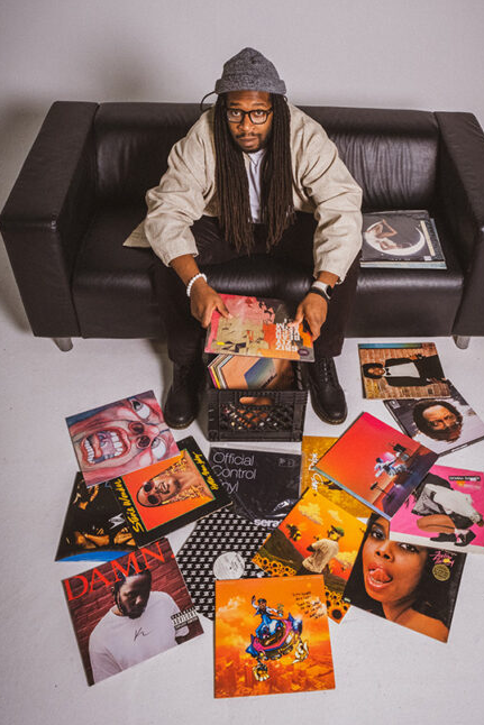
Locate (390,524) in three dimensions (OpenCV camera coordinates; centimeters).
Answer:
(40, 44, 155)

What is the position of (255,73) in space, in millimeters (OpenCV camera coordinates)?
(34, -728, 1382)

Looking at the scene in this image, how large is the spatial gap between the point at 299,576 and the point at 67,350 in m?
1.11

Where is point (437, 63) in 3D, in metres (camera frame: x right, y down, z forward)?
(0.75, -1.15, 2.08)

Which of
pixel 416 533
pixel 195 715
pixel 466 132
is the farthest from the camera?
pixel 466 132

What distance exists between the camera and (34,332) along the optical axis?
191 centimetres

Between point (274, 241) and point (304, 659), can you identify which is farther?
point (274, 241)

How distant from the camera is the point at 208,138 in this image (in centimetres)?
160

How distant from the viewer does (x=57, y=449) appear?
1.74 metres

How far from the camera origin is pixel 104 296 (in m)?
1.80

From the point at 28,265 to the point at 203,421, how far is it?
718 mm

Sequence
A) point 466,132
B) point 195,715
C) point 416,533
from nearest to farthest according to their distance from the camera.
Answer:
point 195,715 < point 416,533 < point 466,132

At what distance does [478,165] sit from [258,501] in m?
1.29

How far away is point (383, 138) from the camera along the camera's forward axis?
1.97 m

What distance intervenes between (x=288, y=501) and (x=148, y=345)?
0.78 m

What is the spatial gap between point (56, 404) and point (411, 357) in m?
1.21

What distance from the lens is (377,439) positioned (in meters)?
1.74

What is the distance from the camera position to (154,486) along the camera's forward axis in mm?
1641

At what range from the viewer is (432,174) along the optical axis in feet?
6.63

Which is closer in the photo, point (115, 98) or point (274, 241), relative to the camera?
point (274, 241)

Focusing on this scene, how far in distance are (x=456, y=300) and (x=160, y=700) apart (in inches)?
55.7

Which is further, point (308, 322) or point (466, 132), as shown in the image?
point (466, 132)

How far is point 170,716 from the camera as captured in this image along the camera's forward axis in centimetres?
130
